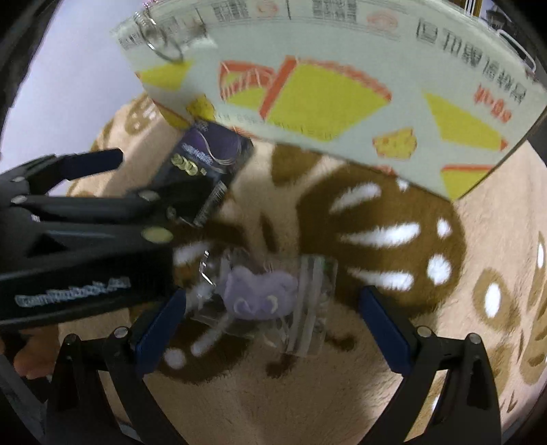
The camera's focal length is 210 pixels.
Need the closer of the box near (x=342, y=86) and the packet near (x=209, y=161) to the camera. The box.
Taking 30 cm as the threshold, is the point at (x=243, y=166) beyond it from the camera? No.
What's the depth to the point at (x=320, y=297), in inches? 4.0 in.
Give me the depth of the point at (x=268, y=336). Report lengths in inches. 3.9 in.
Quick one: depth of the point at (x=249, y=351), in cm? 9.9 cm.
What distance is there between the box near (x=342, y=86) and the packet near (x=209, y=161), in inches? 3.3 in.
